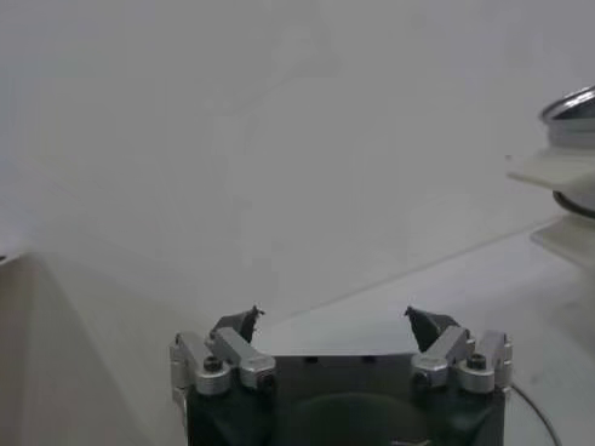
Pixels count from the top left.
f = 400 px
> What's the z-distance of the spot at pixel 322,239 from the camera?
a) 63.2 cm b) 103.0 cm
a)
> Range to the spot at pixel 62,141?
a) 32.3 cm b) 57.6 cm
b)
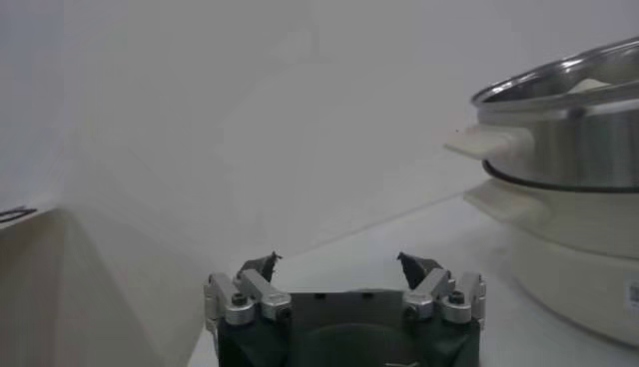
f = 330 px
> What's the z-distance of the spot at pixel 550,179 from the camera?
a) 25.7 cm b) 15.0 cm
a)
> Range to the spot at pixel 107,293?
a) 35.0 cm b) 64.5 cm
b)
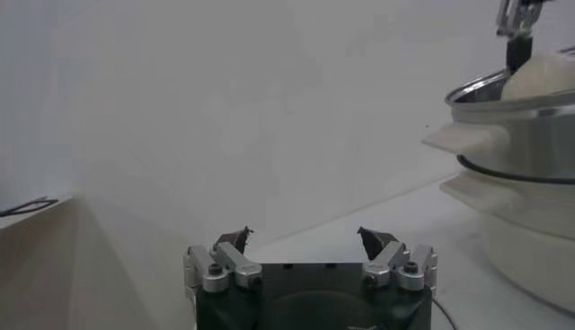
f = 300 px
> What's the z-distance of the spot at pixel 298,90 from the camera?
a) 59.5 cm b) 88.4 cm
a)
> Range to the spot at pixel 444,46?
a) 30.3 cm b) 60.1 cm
b)
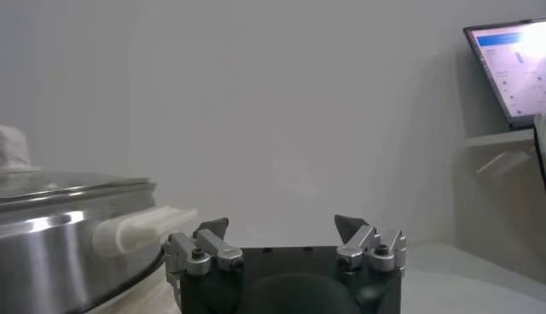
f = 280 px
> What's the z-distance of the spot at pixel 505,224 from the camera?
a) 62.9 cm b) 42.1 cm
a)
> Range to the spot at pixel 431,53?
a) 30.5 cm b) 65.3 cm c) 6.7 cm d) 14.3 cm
b)
